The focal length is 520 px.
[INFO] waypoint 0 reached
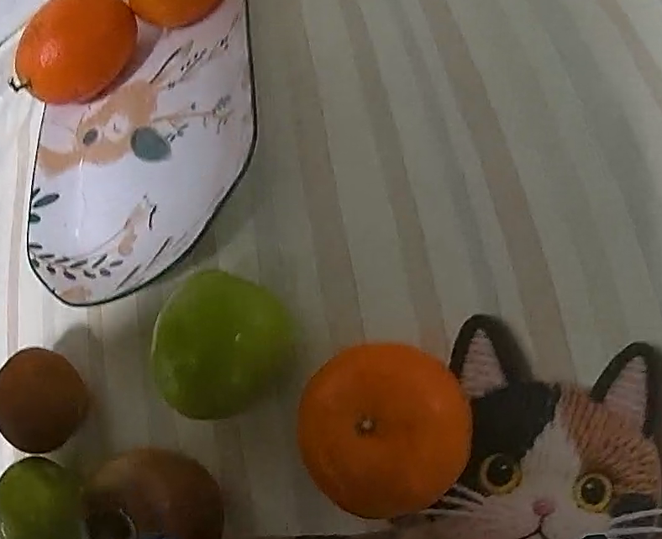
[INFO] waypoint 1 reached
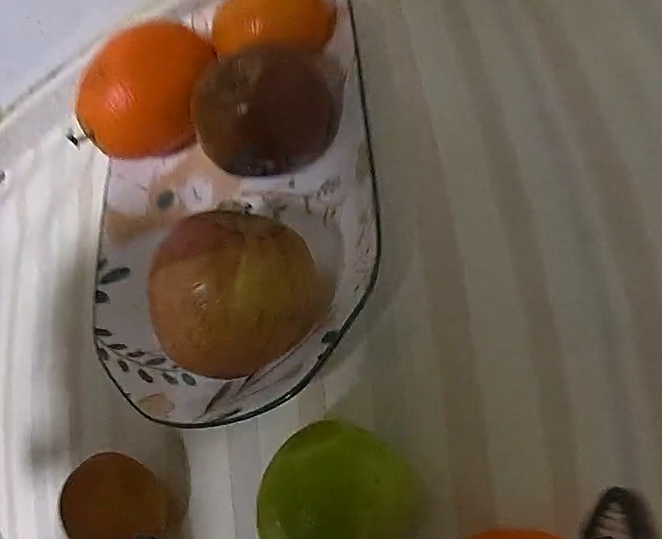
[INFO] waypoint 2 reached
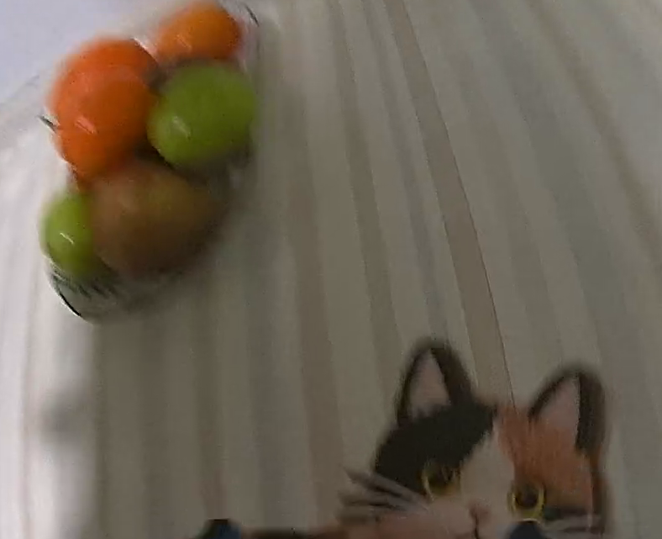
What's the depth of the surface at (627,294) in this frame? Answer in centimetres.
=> ~21.5 cm.
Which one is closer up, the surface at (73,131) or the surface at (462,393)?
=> The surface at (462,393).
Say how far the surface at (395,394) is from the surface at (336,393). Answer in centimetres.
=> ~2.9 cm.
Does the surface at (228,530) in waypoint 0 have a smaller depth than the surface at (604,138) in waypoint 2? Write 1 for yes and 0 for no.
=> 1
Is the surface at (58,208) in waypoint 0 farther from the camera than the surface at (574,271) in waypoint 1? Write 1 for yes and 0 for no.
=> 1
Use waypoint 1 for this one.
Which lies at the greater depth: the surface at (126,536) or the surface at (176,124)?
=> The surface at (176,124).
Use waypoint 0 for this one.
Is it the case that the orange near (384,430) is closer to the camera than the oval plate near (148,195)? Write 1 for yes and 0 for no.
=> 1
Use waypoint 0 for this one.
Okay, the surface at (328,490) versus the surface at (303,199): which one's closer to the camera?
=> The surface at (328,490).
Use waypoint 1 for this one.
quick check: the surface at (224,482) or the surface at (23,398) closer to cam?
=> The surface at (224,482).
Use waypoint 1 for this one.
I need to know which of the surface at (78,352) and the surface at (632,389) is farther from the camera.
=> The surface at (78,352).
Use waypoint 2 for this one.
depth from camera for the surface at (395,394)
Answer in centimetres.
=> ~23.3 cm.
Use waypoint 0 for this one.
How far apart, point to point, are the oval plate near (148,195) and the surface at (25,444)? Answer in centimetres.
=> ~14.8 cm.
